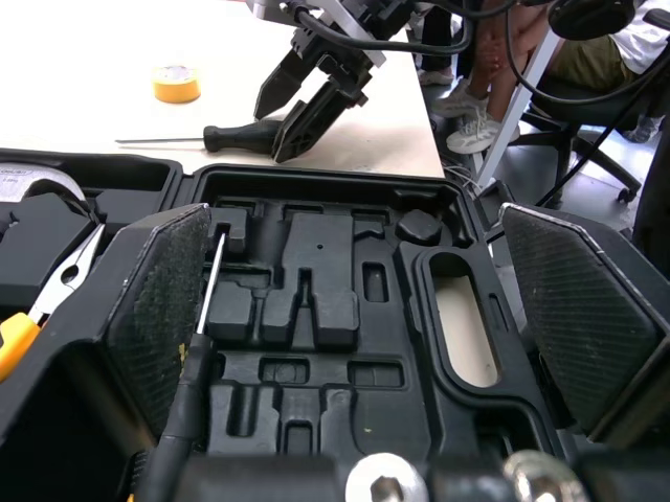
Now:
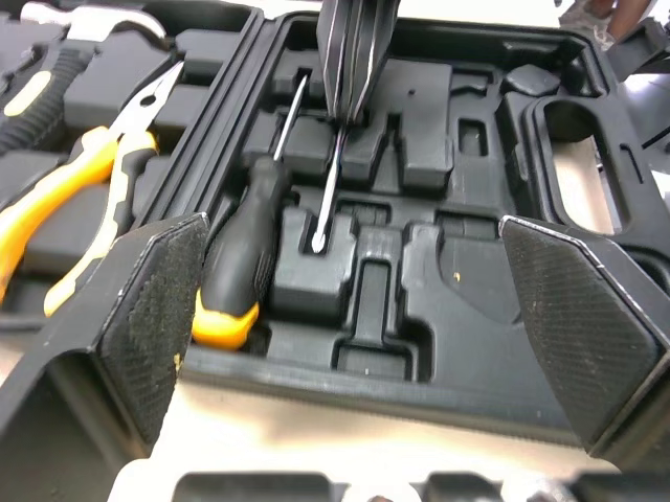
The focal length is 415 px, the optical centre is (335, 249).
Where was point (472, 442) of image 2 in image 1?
out of view
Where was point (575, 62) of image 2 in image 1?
[451, 207]
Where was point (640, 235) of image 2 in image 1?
[509, 385]
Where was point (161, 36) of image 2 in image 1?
[81, 197]
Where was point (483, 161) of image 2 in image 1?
[385, 307]
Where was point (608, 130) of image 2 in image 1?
[480, 280]
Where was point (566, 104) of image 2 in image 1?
[447, 254]
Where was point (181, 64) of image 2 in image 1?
[102, 228]
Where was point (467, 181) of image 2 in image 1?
[373, 329]
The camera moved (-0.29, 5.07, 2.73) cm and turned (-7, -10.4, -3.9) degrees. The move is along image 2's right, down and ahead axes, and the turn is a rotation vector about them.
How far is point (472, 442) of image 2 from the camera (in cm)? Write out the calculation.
In image 1: out of view, so can't triangulate
Depth by eye ≈ 14.6 cm
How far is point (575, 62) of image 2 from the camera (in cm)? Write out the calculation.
In image 1: (451, 207)
Lens distortion: small
With the camera's turn undone = (451, 207) rotated by (7, 10.4, 3.9) degrees = (546, 161)
Shift in y = 161 - 62 = 99 px
Pixels from centre = 161 - 249 = -88 px
Depth = (focal length · move down - pixels from centre · move ahead) / shift = (415 · 5.07 - (-88) · 2.73) / 99 = (2104.05 - (-240.24)) / 99 = 2344.29 / 99 = 23.7 cm
